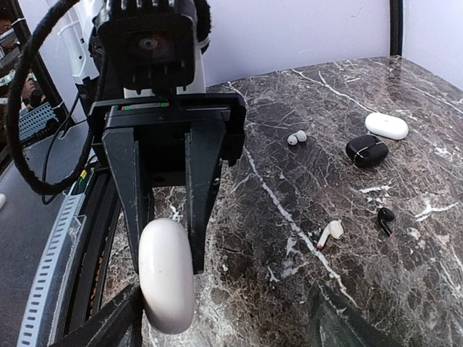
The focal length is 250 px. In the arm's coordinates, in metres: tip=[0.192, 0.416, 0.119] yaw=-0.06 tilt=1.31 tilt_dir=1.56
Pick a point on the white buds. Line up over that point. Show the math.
White buds: pixel (295, 137)
Spot straight below the gripper: (253, 344)
Error right in the picture ≈ 0.080 m
Error up in the picture ≈ 0.247 m
Picture right, in the arm's axes = (cos(yaw), sin(yaw)) = (cos(-0.06), sin(-0.06)) = (0.998, -0.060)
Picture up, in the arm's axes = (-sin(yaw), cos(yaw)) = (0.060, 0.998)
Move = error right · picture right + error up · picture up = 0.080 · (0.998, -0.060) + 0.247 · (0.060, 0.998) = (0.095, 0.242) m
New position = tip + move = (0.192, 0.416) + (0.095, 0.242) = (0.287, 0.658) m
Distance to move = √(0.095² + 0.242²) = 0.260 m
Lined up before moving (within 0.02 m)? 0.260 ≥ 0.02, so no
